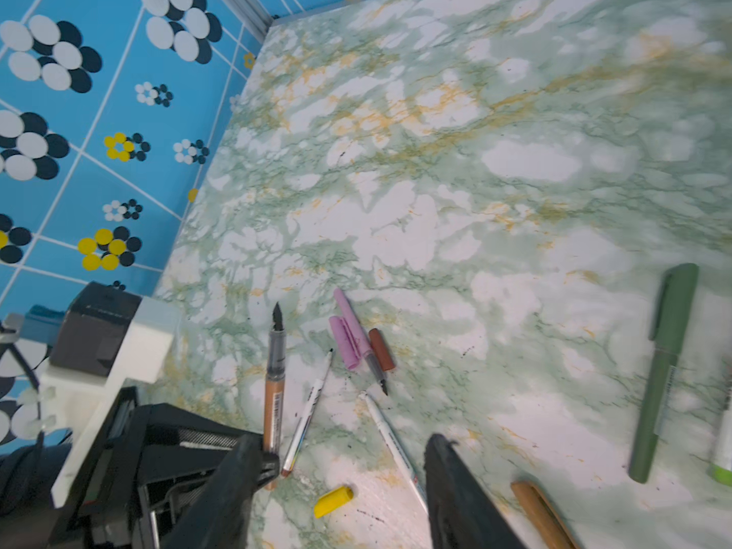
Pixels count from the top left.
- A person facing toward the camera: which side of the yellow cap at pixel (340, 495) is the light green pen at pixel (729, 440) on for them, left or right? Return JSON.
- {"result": "left"}
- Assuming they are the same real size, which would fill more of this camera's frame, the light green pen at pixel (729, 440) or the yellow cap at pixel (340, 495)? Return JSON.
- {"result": "the light green pen"}
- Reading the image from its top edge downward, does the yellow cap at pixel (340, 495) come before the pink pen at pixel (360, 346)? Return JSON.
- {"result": "no"}
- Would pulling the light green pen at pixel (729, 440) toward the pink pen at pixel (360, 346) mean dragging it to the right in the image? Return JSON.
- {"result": "no"}
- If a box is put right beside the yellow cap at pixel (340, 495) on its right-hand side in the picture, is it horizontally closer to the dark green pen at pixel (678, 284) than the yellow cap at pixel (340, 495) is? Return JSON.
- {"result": "yes"}
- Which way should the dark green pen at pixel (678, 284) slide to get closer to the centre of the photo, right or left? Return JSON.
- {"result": "left"}
